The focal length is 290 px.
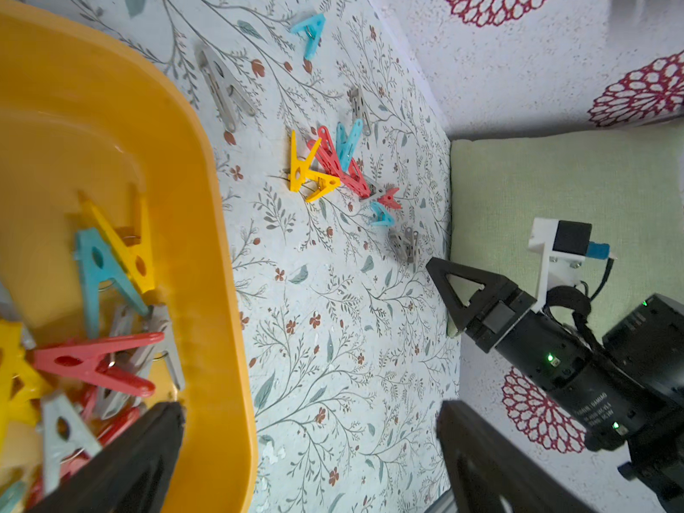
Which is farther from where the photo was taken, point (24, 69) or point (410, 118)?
point (410, 118)

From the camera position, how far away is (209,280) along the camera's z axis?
157 mm

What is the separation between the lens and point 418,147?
21.84 inches

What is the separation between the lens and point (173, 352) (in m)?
0.177

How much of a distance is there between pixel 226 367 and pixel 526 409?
29.30 inches

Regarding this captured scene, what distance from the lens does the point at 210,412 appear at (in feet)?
0.575

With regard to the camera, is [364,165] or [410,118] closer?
[364,165]

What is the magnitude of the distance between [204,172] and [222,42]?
0.150 m

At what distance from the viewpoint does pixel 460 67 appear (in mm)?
559

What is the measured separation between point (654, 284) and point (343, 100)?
59.5cm

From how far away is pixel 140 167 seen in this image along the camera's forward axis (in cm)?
16.6

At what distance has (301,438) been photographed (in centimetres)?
28.5

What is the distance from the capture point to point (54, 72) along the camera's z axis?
0.365ft

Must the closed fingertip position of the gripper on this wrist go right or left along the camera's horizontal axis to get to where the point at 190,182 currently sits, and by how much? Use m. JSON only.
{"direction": "left", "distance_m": 0.076}

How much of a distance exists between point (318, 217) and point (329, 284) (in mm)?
73

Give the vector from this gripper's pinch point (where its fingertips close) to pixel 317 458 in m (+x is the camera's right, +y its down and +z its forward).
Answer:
(-0.018, 0.151, 0.209)

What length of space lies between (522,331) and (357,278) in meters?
0.178

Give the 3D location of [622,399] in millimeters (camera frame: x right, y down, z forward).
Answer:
(221, 107, 251)

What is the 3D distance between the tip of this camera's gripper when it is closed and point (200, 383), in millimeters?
118

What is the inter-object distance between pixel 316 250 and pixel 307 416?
161 mm

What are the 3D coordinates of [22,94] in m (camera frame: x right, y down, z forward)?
(-0.146, -0.070, 0.117)

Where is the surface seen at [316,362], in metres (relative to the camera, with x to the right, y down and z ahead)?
(-0.030, 0.106, 0.305)

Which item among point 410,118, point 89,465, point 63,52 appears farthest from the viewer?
point 410,118

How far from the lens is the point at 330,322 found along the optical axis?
0.327 meters

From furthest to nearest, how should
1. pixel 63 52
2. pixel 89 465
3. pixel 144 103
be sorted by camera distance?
1. pixel 144 103
2. pixel 63 52
3. pixel 89 465

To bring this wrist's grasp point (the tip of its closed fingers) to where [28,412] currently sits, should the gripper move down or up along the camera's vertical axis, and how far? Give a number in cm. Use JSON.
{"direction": "down", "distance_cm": 2.0}

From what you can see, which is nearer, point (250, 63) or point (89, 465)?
point (89, 465)
